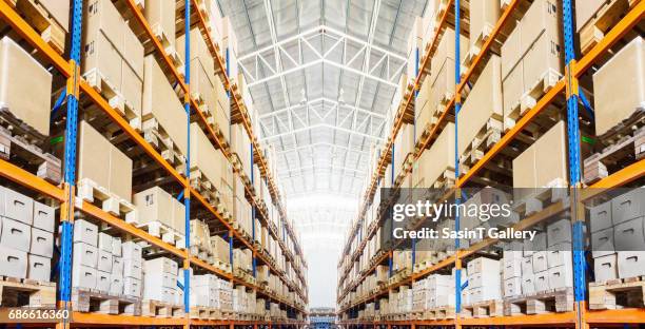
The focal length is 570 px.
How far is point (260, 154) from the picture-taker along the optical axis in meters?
11.9

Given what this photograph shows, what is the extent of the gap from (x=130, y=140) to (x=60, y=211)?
81.8 inches

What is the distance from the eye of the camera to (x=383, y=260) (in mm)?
12094

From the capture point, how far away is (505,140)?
4957 millimetres

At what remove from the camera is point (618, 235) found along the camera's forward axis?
3.32m

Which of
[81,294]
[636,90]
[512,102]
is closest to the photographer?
[636,90]

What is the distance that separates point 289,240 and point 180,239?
13.8 metres

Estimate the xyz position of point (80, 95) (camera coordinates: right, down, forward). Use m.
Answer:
(-1.82, -0.52, 4.27)

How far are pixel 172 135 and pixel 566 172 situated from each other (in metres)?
3.80

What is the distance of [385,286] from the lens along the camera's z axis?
11.3 m

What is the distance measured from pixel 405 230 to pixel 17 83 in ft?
22.5

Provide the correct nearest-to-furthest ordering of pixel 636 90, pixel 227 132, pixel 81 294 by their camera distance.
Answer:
pixel 636 90 → pixel 81 294 → pixel 227 132

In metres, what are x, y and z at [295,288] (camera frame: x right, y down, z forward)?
(-1.05, 4.84, 22.14)

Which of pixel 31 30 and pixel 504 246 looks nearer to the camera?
pixel 31 30

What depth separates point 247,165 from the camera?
33.8 feet

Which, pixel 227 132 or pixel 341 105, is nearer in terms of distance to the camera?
pixel 227 132

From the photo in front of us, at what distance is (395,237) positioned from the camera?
404 inches

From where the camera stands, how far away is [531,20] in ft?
15.0

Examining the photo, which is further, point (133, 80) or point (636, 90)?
point (133, 80)

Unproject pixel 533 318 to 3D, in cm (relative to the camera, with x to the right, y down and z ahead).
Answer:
(161, 118, 432)

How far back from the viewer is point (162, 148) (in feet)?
18.8

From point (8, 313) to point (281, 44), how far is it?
15.4 meters

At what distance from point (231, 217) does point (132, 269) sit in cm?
355
